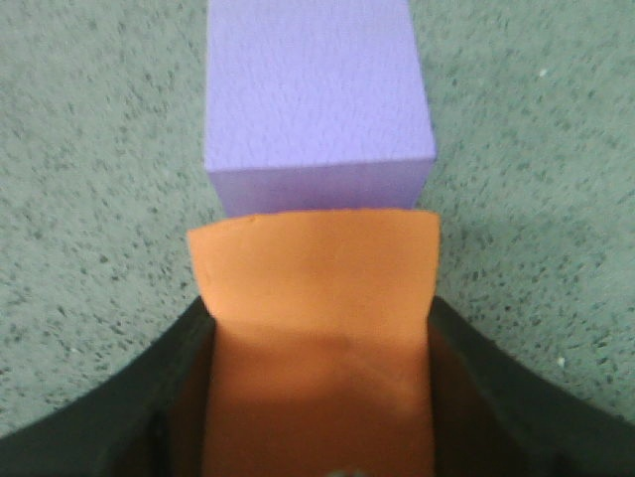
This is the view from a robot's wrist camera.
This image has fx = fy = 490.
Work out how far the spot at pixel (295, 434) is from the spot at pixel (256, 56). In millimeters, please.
They're about 99 mm apart.
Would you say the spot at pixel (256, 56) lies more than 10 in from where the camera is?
No.
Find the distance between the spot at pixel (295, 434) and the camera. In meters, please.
About 0.099 m.
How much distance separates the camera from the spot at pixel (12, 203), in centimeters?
About 18.7 cm from the camera.
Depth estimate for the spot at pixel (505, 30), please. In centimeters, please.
I'd say 21.7 cm.
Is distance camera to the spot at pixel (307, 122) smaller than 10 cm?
No.
